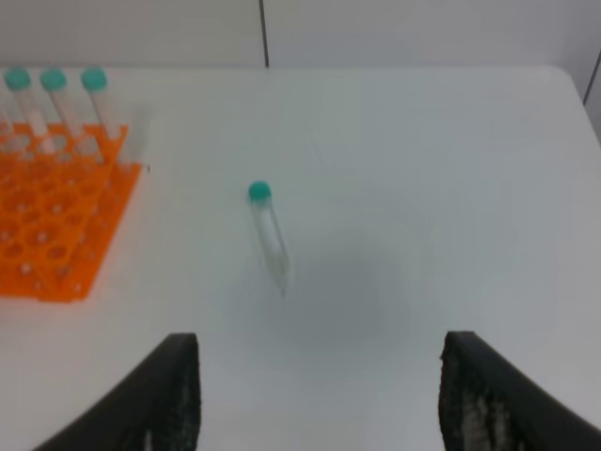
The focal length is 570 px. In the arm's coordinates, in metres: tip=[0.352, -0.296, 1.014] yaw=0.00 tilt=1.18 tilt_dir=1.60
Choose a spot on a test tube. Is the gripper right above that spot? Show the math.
Test tube: at (269, 234)
Spot straight below the gripper: below the image
Offset right in the image ≈ -0.037 m
Offset up in the image ≈ 0.301 m
Image right, in the arm's axes = (cos(yaw), sin(yaw)) = (cos(0.00), sin(0.00)) = (1.000, 0.000)
Image up, in the arm's axes = (-sin(yaw), cos(yaw)) = (0.000, 1.000)
Move = offset right · image right + offset up · image up = -0.037 · (1.000, 0.000) + 0.301 · (0.000, 1.000) = (-0.037, 0.301) m
Target = tip + move = (0.352, -0.296) + (-0.037, 0.301) = (0.315, 0.005) m
Length of the move = √((-0.037)² + 0.301²) = 0.303 m
Lined up (within 0.02 m)? 0.303 ≥ 0.02, so no
